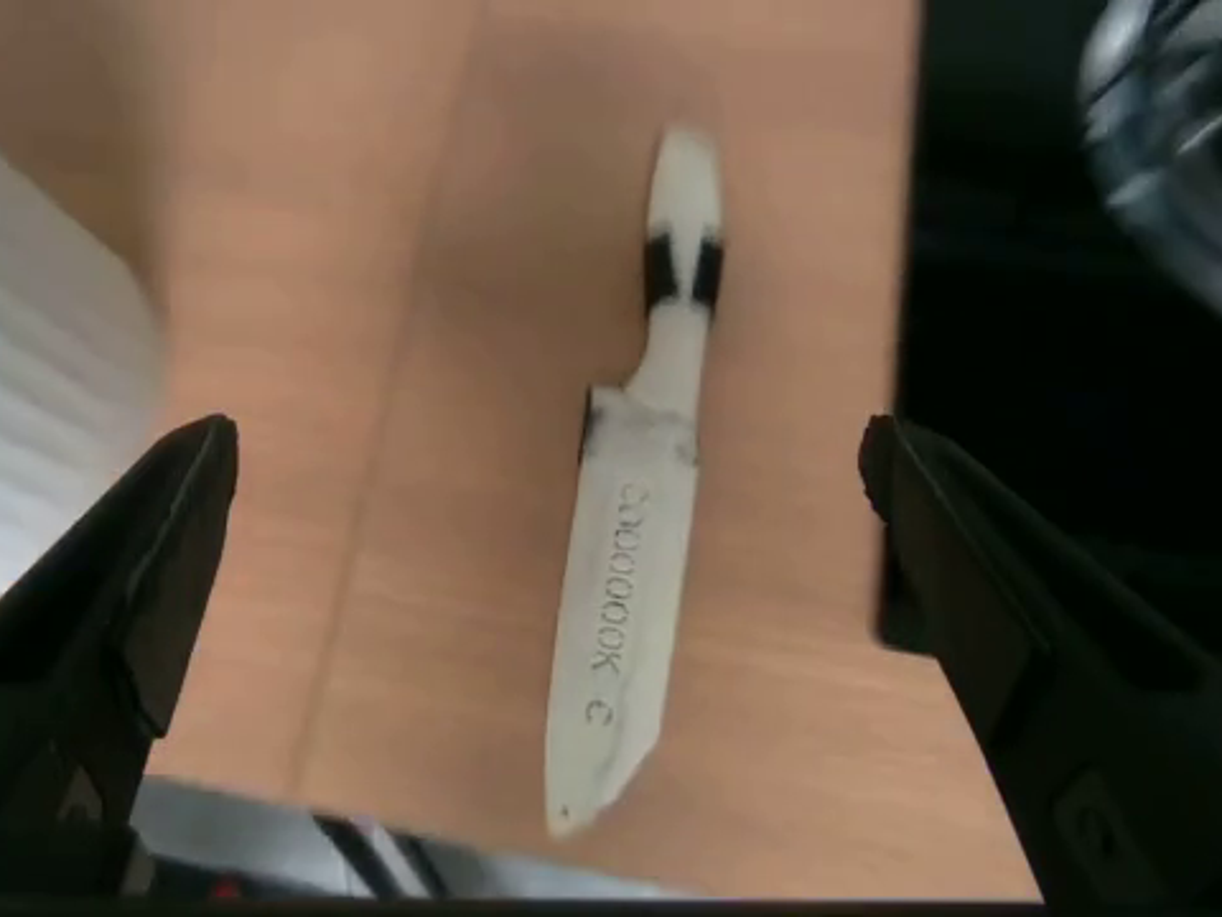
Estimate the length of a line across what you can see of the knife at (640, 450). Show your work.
Real span ≈ 29.4 cm
Edge pixels: (592, 821), (682, 129)
Span in pixels = √((682 - 592)² + (821 - 129)²) = 698 px
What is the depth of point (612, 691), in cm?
30.2
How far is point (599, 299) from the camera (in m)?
0.359
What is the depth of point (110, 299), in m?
0.322
